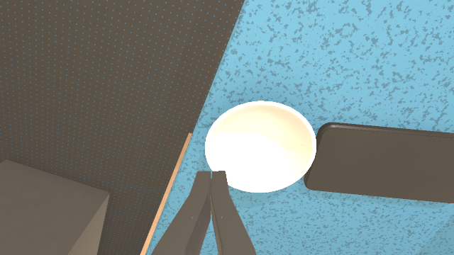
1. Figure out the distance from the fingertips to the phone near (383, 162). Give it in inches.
Approximately 6 in.
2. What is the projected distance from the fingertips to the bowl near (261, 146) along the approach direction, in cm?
Approximately 7 cm.
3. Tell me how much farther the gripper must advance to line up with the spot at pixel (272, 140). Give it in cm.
Approximately 7 cm.
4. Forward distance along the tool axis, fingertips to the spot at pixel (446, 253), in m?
Approximately 0.06 m.
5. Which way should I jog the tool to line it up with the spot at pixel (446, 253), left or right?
Right.
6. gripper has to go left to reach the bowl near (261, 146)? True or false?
False.
